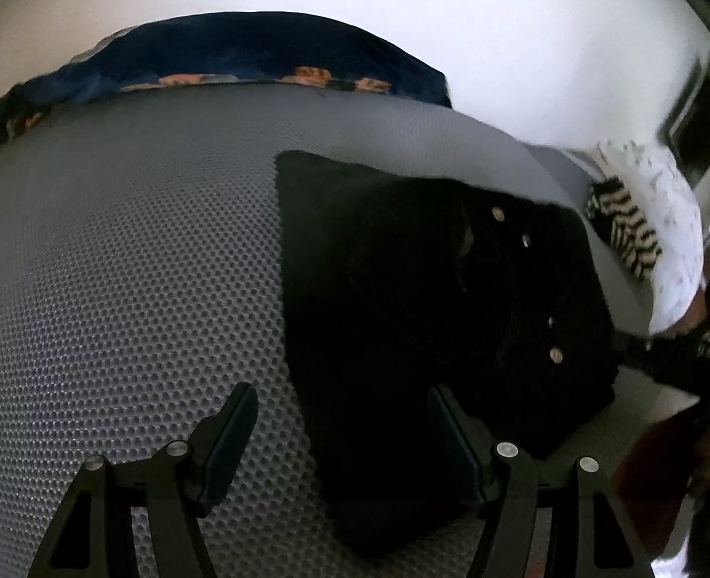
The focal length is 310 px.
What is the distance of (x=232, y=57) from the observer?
31.1 centimetres

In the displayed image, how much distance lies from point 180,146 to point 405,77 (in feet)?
1.25

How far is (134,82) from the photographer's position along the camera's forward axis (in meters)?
0.28

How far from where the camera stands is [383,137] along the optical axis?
1.096 ft

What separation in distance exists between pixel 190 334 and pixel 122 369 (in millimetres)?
44

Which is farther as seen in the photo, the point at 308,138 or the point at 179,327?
the point at 308,138

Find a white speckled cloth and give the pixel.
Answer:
(663, 229)

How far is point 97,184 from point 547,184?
64.0 cm

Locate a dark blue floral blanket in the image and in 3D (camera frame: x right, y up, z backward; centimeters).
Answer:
(240,55), at (-15.1, 32.8, -31.3)

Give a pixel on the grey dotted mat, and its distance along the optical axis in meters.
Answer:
(116, 269), 0.151 meters

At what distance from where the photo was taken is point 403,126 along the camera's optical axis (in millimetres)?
374

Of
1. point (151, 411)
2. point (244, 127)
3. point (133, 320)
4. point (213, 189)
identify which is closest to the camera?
point (151, 411)

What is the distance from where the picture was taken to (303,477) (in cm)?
11.6

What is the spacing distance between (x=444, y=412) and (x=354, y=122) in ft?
1.16

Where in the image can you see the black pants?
[419, 308]

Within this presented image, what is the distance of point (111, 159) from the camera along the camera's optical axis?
0.20 meters

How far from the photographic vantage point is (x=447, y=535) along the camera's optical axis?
3.94 inches

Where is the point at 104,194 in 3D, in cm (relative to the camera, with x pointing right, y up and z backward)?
(-20.2, 8.1, -18.0)

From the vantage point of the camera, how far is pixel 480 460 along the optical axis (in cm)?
6.4

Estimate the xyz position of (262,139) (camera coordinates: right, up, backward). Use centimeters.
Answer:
(-8.9, 14.9, -26.8)

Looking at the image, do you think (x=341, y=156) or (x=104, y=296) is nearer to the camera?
(x=104, y=296)
